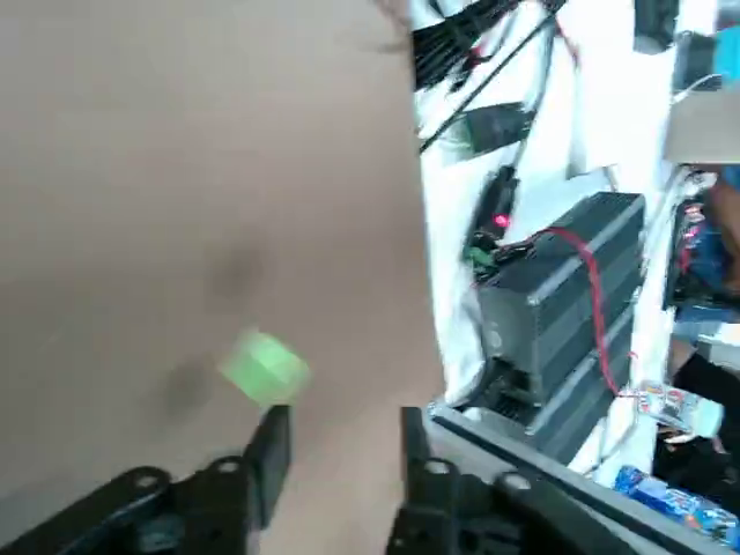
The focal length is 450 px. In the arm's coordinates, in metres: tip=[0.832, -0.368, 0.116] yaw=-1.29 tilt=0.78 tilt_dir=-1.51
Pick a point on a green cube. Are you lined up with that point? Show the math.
Green cube: pixel (267, 367)
Where the gripper would land if lowered vertically: (212, 340)
Offset right in the image ≈ -0.020 m (measured parallel to the ground, though from here the point appears right of the landing spot)
Offset up in the image ≈ 0.025 m (measured parallel to the ground, though from here the point appears below the landing spot)
Image right, in the arm's axes = (cos(yaw), sin(yaw)) = (cos(-1.29), sin(-1.29)) = (0.277, -0.961)
Image up, in the arm's axes = (-sin(yaw), cos(yaw)) = (0.961, 0.277)
Move = offset right · image right + offset up · image up = -0.020 · (0.277, -0.961) + 0.025 · (0.961, 0.277) = (0.018, 0.026) m
Target = tip + move = (0.832, -0.368) + (0.018, 0.026) = (0.850, -0.342) m
Length of the move = √(0.018² + 0.026²) = 0.032 m
Lined up (within 0.02 m)? 0.032 ≥ 0.02, so no
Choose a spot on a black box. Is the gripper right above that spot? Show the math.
Black box: pixel (554, 302)
Where the gripper would land if lowered vertically: (212, 340)
Offset right in the image ≈ 0.254 m
Offset up in the image ≈ -0.024 m (measured parallel to the ground, though from here the point appears above the landing spot)
Image right, in the arm's axes = (cos(yaw), sin(yaw)) = (cos(-1.29), sin(-1.29)) = (0.277, -0.961)
Image up, in the arm's axes = (-sin(yaw), cos(yaw)) = (0.961, 0.277)
Move = offset right · image right + offset up · image up = 0.254 · (0.277, -0.961) + (-0.024) · (0.961, 0.277) = (0.047, -0.251) m
Target = tip + move = (0.832, -0.368) + (0.047, -0.251) = (0.879, -0.619) m
Length of the move = √(0.047² + (-0.251)²) = 0.255 m
Lined up (within 0.02 m)? 0.255 ≥ 0.02, so no
